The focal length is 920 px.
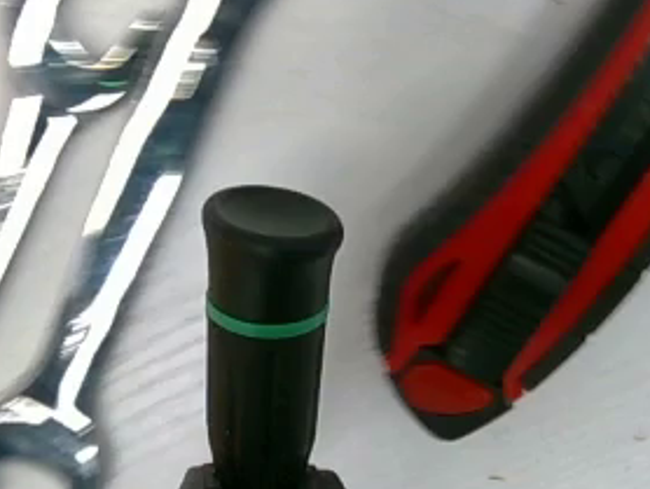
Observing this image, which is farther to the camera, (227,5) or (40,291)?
(40,291)

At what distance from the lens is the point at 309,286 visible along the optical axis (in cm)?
11.5

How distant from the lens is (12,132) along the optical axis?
0.603 ft

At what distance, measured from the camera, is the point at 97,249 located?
0.625 feet

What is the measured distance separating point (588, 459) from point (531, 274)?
5.5cm

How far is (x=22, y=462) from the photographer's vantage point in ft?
0.68

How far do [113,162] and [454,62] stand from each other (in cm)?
6.9

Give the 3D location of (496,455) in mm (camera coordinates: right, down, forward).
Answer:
(37, 46, 199)

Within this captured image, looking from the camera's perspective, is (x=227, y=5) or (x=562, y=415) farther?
(x=562, y=415)

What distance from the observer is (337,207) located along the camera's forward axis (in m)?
0.18

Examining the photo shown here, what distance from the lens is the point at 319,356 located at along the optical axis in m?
0.12

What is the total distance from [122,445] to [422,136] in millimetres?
96

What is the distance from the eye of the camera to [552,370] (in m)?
0.19

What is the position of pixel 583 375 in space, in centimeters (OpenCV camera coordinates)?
(5.3, 2.7, 19.1)

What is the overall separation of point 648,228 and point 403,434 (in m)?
0.07

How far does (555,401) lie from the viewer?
0.19 m

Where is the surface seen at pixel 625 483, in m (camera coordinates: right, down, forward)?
(0.065, 0.052, 0.199)

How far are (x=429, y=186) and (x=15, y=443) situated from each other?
11.1 centimetres

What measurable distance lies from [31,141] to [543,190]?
9.9 centimetres

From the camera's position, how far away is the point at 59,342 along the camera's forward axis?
19.8 centimetres

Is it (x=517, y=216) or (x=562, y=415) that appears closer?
(x=517, y=216)
